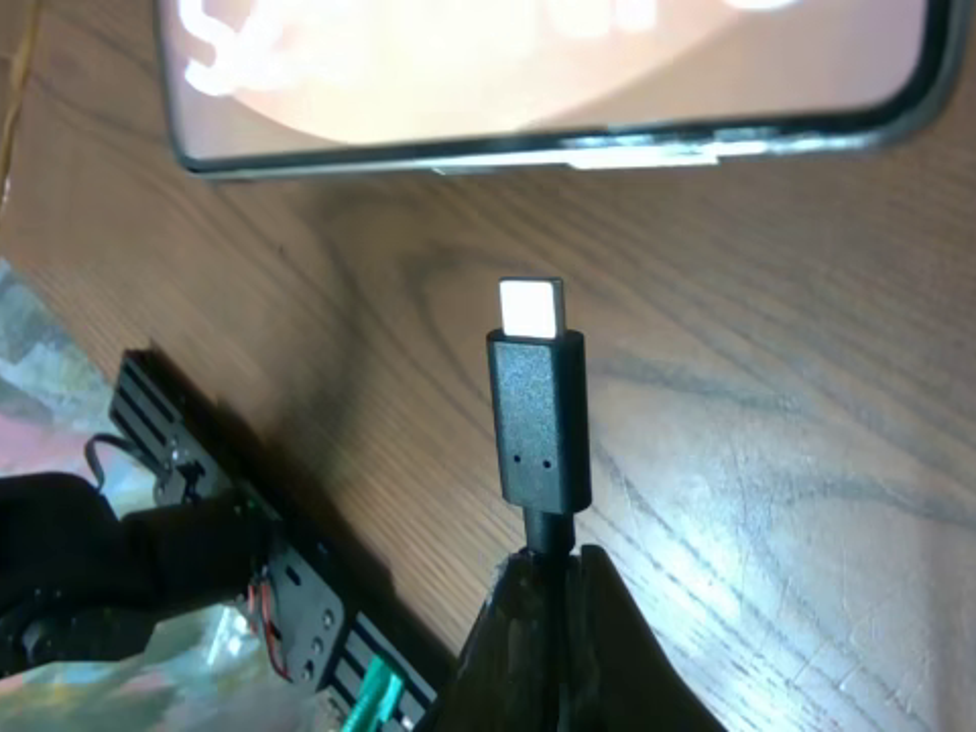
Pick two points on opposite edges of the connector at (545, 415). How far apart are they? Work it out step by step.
Real size ~ 1.3 cm
Endpoints: (496, 418), (587, 414)
Size in the image = sqrt((587 - 496)**2 + (418 - 414)**2) = 91 px
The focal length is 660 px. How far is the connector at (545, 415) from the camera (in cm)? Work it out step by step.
Distance from the camera = focal length * real size / size in the image = 660 * 1.3 / 91 = 9.4 cm
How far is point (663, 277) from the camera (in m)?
0.277
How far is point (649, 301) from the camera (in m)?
0.281
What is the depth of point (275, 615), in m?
0.387
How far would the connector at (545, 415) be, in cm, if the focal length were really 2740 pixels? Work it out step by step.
Distance from the camera = focal length * real size / size in the image = 2740 * 1.3 / 91 = 39.1 cm
